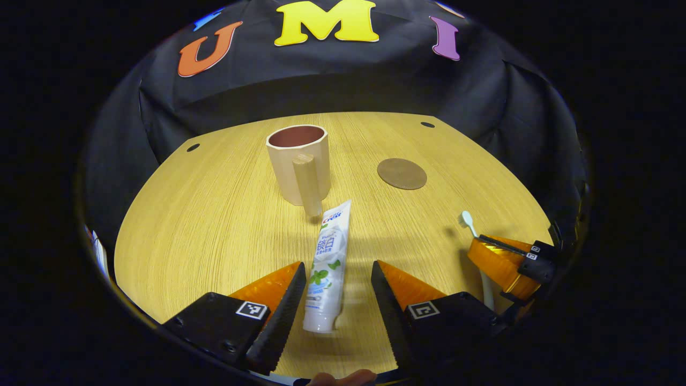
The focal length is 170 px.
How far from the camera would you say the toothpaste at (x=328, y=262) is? 149 mm
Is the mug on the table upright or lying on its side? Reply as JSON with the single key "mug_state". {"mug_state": "upright"}
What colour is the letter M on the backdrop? The letter M is yellow.
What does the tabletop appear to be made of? The tabletop appears to be made of wood or a wood-look laminate.
